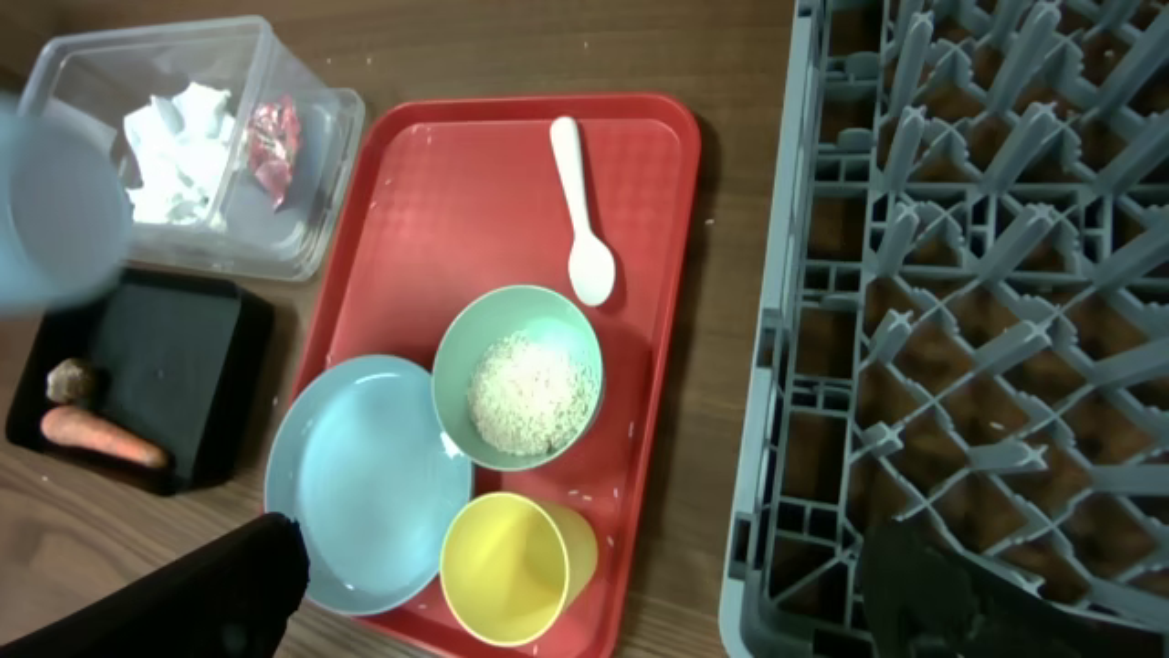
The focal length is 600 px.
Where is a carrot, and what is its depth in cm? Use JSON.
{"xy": [101, 435], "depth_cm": 52.2}
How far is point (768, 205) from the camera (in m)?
0.40
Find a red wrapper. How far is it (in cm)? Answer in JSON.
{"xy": [274, 136], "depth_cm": 48.1}
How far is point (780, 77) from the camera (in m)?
0.41
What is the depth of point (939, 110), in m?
0.36
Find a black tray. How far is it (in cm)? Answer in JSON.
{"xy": [157, 357], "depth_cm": 56.2}
